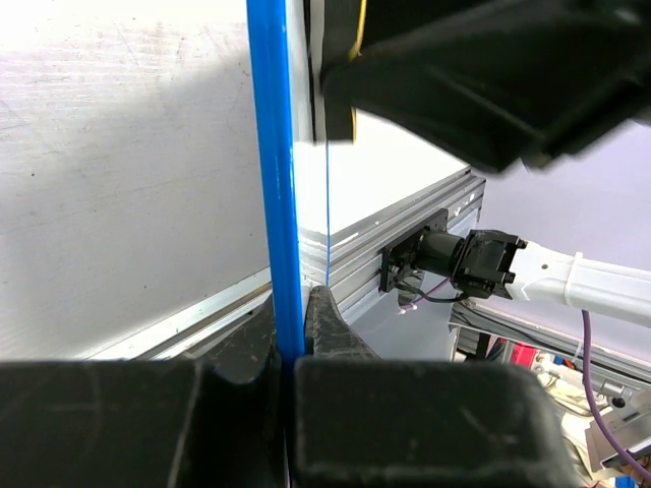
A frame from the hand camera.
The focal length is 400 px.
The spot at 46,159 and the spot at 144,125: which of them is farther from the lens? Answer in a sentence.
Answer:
The spot at 144,125 is deeper.
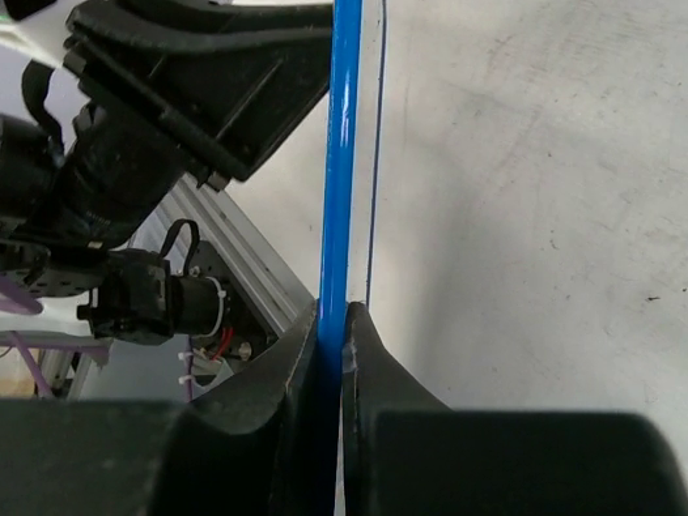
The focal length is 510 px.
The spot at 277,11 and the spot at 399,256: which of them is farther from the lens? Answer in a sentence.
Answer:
The spot at 399,256 is deeper.
